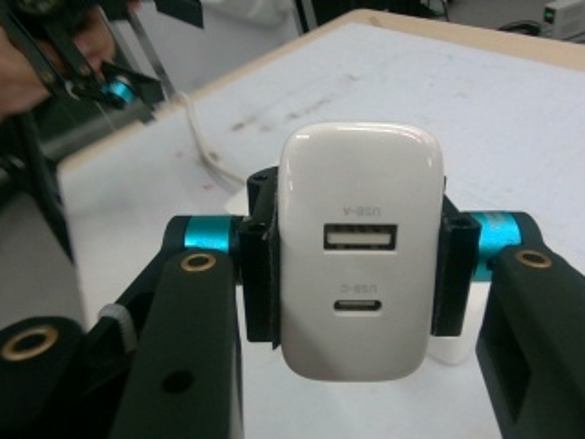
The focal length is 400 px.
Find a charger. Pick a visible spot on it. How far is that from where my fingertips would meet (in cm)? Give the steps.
Where the fingertips would meet: at (341, 242), depth ~ 11.2 cm
Charger: at (353, 183), depth ~ 8.6 cm
Forward = object depth - fingertip depth = 8.6 - 11.2 = -2.6 cm
Right of the fingertips ~ 0.1 cm
Down from the fingertips ~ -1.4 cm
Total distance = sqrt(forward**2 + right**2 + down**2) = sqrt((-2.6)**2 + 0.1**2 + (-1.4)**2) = 3.0 cm
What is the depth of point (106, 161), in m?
0.52
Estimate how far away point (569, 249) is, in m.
0.25
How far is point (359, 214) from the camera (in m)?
0.09
